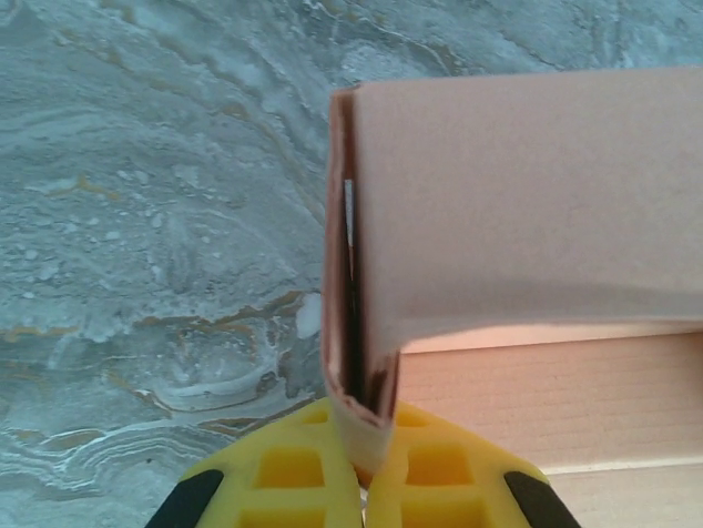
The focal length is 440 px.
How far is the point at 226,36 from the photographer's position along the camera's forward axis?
18.1cm

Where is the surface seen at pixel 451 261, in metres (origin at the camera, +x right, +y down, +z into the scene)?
(0.014, 0.000, 0.061)

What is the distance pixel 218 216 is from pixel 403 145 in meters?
0.120

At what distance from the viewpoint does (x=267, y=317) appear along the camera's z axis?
17.4cm

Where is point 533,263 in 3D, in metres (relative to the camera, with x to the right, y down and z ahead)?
(0.026, 0.000, 0.061)

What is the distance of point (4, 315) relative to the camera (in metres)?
0.139

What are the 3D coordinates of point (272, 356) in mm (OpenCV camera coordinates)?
(-31, 37, 173)

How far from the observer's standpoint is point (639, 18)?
1.024ft

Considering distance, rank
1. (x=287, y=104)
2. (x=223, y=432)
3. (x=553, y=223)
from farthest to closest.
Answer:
(x=287, y=104)
(x=223, y=432)
(x=553, y=223)

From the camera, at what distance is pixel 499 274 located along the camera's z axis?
0.198 ft

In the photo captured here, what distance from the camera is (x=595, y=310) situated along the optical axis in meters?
0.060

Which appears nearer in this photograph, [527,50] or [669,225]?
[669,225]

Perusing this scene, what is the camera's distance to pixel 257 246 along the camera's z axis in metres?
0.176

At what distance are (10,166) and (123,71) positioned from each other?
52mm

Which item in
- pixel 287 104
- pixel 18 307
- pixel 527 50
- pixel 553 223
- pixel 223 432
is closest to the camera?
pixel 553 223

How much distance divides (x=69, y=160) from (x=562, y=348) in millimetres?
176

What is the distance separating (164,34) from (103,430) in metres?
0.148

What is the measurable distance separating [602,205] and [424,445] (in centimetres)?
4.6

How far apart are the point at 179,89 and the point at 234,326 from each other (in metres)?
0.095

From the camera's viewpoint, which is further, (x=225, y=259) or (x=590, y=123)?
(x=225, y=259)

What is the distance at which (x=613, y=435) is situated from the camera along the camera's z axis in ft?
0.409

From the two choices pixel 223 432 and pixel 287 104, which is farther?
pixel 287 104

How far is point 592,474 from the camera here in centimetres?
12.4
